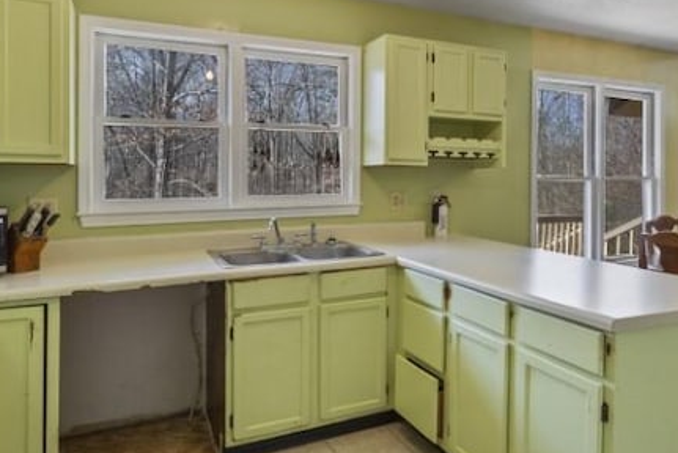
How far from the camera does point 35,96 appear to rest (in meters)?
2.13

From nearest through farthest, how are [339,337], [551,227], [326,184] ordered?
[339,337]
[326,184]
[551,227]

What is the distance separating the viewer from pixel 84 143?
8.19ft

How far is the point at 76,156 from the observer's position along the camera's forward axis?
2457 millimetres

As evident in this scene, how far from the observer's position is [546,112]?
3.84m

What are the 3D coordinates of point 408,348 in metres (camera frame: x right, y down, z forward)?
(0.35, 0.60, 2.53)

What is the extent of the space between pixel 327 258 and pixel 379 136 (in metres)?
0.80

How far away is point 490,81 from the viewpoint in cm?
311

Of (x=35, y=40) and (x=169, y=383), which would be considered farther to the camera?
(x=169, y=383)

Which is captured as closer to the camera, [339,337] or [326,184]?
[339,337]

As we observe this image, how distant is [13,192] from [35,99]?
52 cm

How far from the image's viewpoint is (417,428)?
94.3 inches

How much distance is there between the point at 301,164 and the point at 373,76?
27.2 inches

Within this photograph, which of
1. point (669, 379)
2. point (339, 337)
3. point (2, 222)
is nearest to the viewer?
point (669, 379)

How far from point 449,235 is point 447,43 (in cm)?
124

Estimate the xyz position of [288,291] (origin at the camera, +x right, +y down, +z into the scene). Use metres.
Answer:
(-0.23, 0.30, 2.32)

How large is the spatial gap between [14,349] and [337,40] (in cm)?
230

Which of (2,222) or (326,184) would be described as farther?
(326,184)

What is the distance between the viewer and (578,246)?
4.05 metres

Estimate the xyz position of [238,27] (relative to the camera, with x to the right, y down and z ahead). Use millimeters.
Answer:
(-569, -1127, 2767)

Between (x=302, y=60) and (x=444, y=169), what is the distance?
1.20 meters

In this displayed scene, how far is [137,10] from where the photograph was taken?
2.54 m

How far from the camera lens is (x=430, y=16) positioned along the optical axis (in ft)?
10.8
